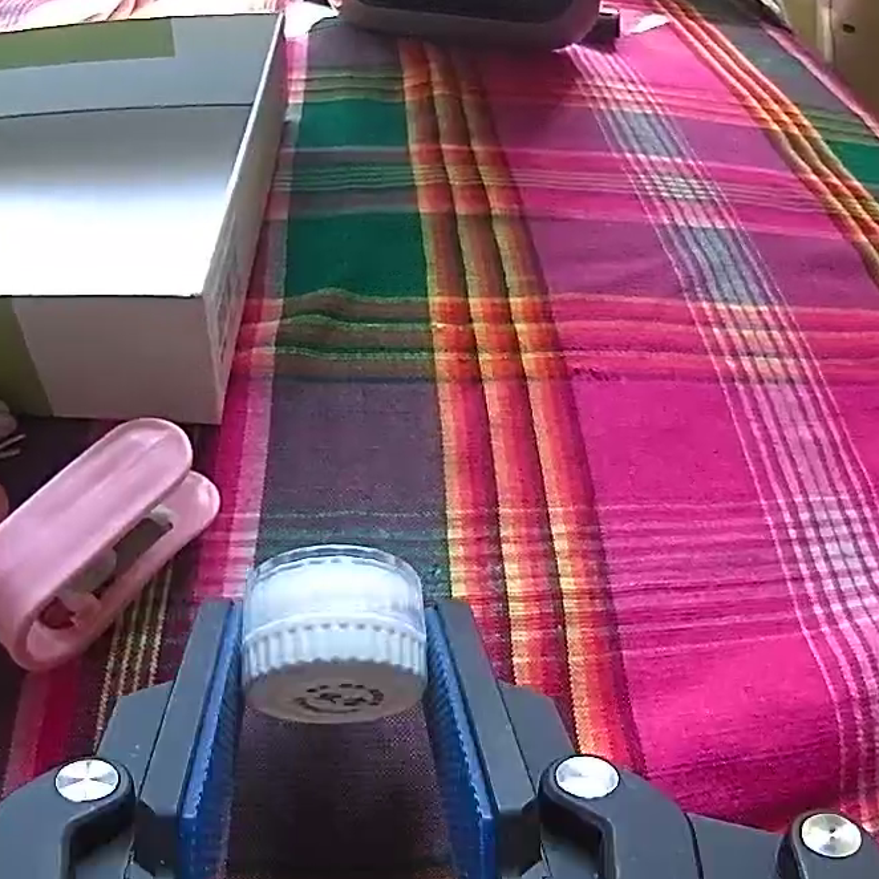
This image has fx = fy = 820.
Q: From this vantage point, how far off is the plaid cloth seen at column 728, row 391?
A. 8.9 centimeters
B. 6.3 centimeters
C. 12.5 centimeters
D. 17.6 centimeters
A: D
Q: Who's closer to the camera, the open box seen at column 12, row 337 or the white ribbed cap seen at column 332, row 627?
A. the white ribbed cap
B. the open box
A: A
Q: With the gripper opened to 1 centimeter, will the white ribbed cap seen at column 332, row 627 fit between the fingers?
A. No
B. Yes
A: A
